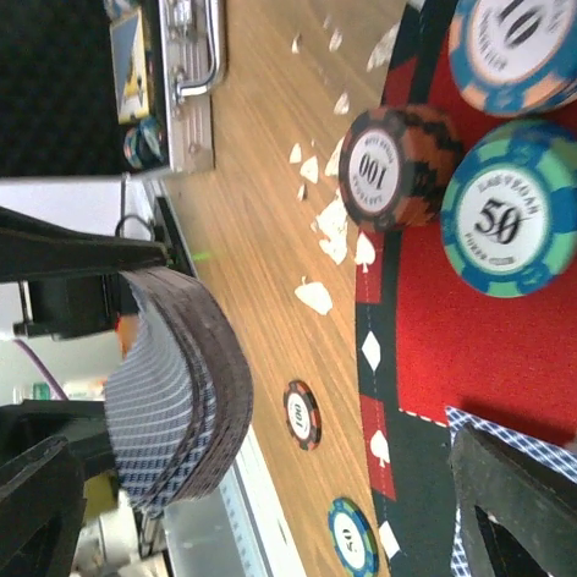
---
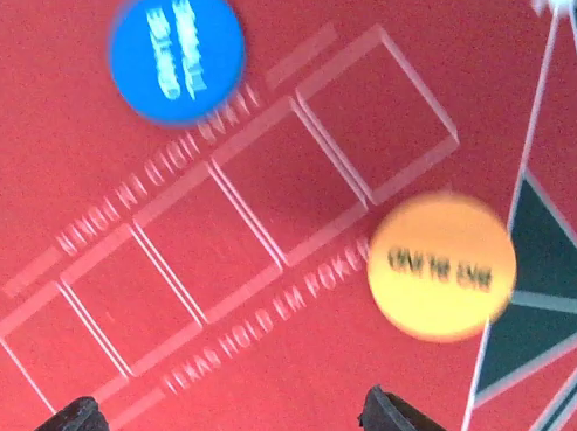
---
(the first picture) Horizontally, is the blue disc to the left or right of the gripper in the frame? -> right
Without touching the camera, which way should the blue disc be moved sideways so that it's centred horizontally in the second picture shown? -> right
